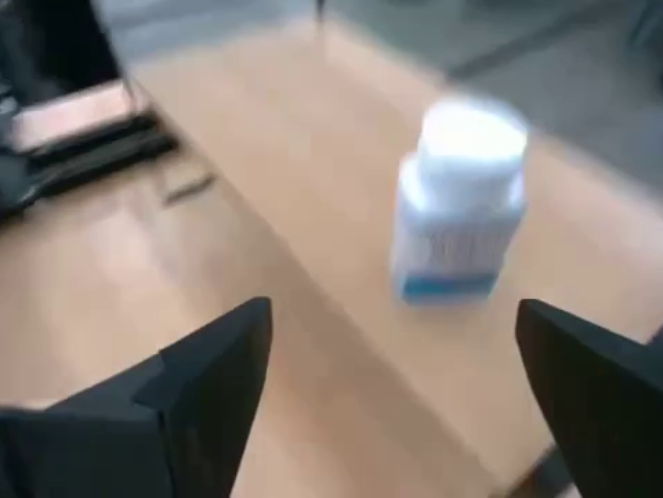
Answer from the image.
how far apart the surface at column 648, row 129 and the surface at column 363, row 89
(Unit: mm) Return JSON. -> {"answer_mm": 2237}
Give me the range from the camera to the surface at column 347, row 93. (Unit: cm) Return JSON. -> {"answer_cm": 34.0}
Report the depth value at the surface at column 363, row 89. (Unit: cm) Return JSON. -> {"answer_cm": 34.5}
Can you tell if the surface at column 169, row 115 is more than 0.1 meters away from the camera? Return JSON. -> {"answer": true}
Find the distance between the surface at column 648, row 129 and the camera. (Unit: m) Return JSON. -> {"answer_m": 1.993}
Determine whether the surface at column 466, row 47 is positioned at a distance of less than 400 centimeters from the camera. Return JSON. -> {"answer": true}
